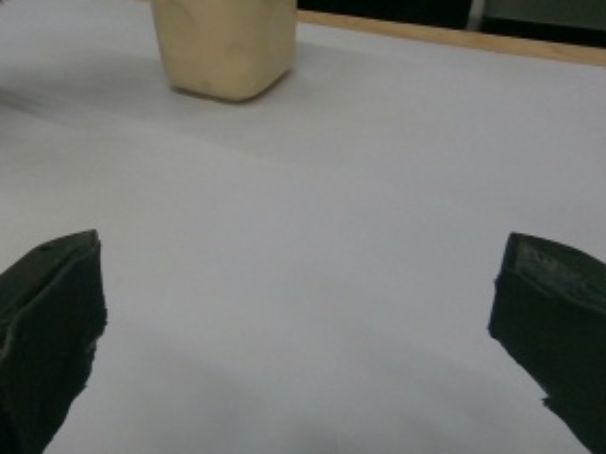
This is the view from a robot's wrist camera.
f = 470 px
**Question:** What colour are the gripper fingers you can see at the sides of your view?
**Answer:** They are a very dark, blackish green.

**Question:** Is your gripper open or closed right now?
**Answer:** My gripper is open.

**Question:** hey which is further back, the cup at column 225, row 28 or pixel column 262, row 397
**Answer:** the cup at column 225, row 28

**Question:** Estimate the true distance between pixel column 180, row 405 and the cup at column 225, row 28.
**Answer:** approximately 22.6cm

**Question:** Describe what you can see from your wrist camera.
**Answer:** I see a plain, pale surface between two dark gripper fingers, with the lower part of a yellowish object near the top and a light brown edge with a dark area behind it.

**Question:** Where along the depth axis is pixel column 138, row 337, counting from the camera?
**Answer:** approximately 18.0cm

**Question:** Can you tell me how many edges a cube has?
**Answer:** Twelve edges.

